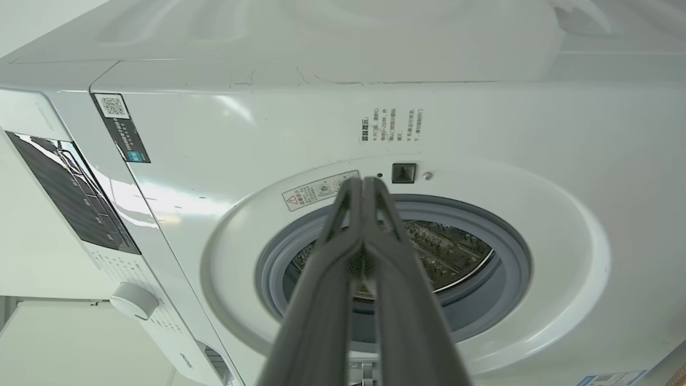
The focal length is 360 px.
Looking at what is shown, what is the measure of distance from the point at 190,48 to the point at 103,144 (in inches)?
4.32

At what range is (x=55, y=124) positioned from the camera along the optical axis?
11.51 inches

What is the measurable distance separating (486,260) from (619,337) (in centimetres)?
21.6

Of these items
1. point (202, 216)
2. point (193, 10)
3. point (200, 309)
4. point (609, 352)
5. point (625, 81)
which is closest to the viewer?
point (625, 81)

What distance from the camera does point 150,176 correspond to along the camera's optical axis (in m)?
0.323

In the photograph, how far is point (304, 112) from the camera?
26.9 centimetres

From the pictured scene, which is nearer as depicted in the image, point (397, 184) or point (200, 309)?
point (397, 184)

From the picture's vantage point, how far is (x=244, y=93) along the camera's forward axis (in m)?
0.261

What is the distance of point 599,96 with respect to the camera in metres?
0.252

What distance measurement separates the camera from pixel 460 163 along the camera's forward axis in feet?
1.048

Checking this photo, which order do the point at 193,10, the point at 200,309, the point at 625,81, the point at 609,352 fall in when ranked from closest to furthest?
the point at 625,81, the point at 193,10, the point at 200,309, the point at 609,352

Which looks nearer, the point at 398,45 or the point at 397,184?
the point at 398,45

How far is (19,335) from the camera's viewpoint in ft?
4.649

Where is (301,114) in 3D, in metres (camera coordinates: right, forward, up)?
(-0.032, 0.271, 0.060)

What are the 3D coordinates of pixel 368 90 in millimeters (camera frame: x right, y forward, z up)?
(18, 255, 75)

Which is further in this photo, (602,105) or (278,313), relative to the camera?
(278,313)

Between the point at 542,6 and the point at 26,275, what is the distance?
1.823m

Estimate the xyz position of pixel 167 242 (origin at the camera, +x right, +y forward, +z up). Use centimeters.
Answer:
(-18.4, 38.6, -5.1)

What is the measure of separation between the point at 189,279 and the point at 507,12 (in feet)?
1.560

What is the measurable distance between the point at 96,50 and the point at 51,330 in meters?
1.573

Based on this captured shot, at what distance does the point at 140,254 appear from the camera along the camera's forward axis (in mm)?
407

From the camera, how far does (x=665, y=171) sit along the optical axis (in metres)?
0.297

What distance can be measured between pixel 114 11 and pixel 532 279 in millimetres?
590
